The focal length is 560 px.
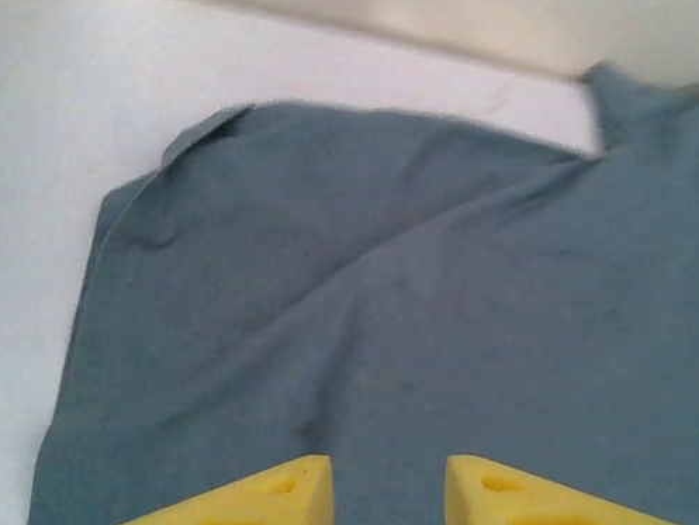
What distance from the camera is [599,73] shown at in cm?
50.4

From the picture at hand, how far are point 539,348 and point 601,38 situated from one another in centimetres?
29.5

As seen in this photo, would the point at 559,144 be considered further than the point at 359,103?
Yes

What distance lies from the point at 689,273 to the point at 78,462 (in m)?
0.44

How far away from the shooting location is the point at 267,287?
0.31 m

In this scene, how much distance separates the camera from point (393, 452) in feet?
0.93

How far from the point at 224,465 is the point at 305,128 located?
0.719 ft

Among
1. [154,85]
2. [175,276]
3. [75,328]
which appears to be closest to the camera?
[75,328]

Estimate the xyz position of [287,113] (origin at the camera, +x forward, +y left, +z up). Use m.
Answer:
(0.374, 0.041, 0.099)

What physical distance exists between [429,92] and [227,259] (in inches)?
8.75

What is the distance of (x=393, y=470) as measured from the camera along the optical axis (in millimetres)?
278

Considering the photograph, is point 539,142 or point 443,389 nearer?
point 443,389

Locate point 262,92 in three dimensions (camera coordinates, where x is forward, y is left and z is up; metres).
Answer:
(0.378, 0.058, 0.114)

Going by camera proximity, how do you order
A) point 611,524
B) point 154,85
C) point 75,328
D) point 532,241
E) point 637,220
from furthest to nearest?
point 637,220
point 532,241
point 154,85
point 75,328
point 611,524

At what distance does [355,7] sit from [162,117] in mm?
178

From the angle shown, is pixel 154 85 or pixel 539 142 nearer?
pixel 154 85

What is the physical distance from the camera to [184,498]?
0.24m

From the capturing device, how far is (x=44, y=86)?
1.073 feet

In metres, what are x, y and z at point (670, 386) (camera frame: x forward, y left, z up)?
(0.362, -0.219, -0.085)

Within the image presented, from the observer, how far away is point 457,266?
35.6 cm

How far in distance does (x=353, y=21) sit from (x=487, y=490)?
42.1 cm

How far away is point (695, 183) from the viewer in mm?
491

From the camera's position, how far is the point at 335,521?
10.08 inches
